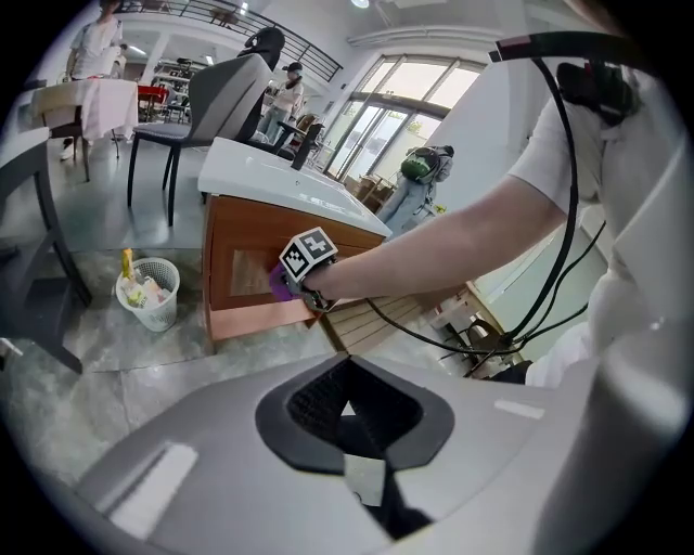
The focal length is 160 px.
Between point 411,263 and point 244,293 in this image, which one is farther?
point 244,293

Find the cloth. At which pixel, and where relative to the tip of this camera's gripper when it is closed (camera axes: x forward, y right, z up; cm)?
[279,287], offset (29.4, -18.0, 2.0)

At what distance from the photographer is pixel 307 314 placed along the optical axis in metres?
0.958

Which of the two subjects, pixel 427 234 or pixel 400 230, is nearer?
pixel 427 234

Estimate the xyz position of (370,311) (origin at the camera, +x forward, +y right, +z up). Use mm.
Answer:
(1382, 210, -317)

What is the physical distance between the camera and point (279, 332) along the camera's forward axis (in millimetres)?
911

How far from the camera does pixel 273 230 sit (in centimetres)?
35.7

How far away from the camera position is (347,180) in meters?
2.613

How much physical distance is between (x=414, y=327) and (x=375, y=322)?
2.555 ft

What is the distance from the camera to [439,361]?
5.265 feet

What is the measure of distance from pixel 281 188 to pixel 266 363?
0.827 metres

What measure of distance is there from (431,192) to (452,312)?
1.504m

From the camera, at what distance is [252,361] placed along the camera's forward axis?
27.91 inches

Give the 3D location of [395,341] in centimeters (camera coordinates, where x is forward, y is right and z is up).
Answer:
(143.4, 46.2, -63.0)

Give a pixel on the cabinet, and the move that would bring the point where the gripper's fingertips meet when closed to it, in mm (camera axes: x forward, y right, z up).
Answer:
[241,272], offset (280, -285, 60)

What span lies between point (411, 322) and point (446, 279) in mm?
1873

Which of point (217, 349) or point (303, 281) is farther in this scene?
point (217, 349)

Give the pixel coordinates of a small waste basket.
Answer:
(150, 294)

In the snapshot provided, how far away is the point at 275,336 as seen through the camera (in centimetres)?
88.0

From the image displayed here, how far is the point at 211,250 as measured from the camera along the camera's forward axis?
29.3 cm
